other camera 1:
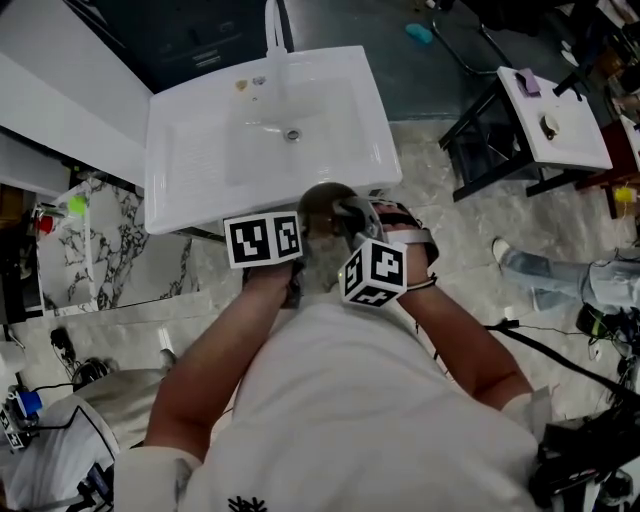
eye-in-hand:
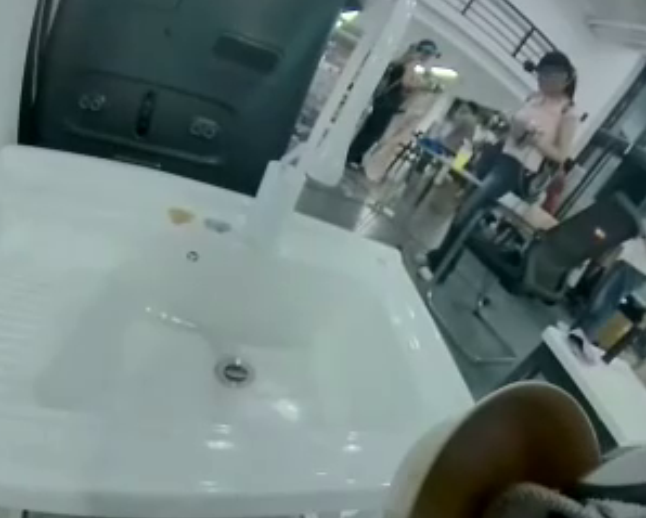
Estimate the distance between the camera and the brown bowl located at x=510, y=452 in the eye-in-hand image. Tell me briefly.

Looks like 10.5 centimeters.

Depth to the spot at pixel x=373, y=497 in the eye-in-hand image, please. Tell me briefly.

21.8 centimeters.

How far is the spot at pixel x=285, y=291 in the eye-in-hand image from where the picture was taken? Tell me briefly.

Somewhere near 53.8 centimeters.

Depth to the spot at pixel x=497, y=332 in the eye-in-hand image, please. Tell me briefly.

I'd estimate 185.0 centimeters.

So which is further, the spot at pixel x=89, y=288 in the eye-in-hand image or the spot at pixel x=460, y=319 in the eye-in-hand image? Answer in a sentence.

The spot at pixel x=460, y=319 in the eye-in-hand image lies farther out.

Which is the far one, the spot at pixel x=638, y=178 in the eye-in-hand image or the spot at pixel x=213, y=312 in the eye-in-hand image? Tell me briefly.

The spot at pixel x=638, y=178 in the eye-in-hand image.

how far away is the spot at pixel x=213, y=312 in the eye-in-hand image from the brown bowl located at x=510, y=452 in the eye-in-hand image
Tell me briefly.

Roughly 48.3 centimeters.

